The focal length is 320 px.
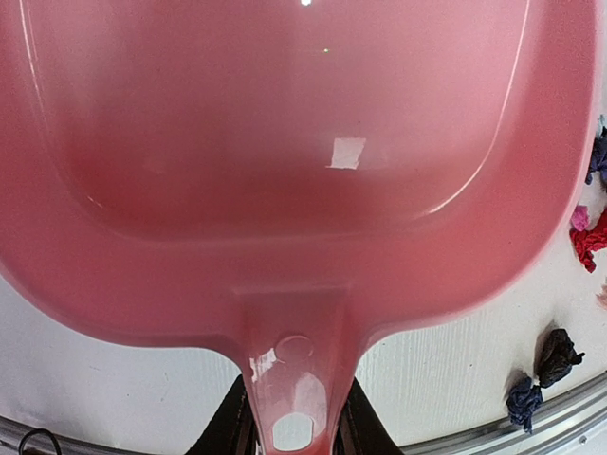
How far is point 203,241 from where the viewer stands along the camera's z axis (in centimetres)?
8.2

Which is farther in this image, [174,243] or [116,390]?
[116,390]

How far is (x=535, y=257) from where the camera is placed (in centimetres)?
6.2

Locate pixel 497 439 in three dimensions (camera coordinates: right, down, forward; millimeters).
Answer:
(186, 199, 208)

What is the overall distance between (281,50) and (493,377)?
0.279m

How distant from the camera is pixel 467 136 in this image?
0.251 ft

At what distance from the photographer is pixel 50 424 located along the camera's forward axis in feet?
0.651

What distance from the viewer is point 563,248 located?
0.671ft

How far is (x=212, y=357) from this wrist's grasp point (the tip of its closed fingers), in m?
0.125

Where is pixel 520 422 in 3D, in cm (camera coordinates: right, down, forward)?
(19.9, 17.7, 19.8)

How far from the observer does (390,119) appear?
0.075 meters

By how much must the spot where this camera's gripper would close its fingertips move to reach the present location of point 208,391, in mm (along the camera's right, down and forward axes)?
(-60, 67, 108)

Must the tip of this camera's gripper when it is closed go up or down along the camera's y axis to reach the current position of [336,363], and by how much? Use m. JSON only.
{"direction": "up", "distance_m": 0.020}

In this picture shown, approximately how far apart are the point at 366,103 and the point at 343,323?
52 millimetres

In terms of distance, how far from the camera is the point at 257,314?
71 mm

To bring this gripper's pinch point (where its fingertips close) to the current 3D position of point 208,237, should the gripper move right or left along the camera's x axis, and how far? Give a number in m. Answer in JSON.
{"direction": "left", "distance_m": 0.022}

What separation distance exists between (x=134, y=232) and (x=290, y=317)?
0.154 feet

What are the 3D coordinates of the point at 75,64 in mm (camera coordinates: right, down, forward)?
(-55, -39, 61)

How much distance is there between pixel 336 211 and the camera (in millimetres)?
84

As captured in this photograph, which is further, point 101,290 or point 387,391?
point 387,391

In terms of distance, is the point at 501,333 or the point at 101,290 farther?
the point at 501,333

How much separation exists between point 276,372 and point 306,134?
0.056 m

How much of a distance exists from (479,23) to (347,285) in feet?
0.247

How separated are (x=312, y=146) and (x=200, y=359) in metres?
0.178

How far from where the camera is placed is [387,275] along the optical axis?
0.246ft
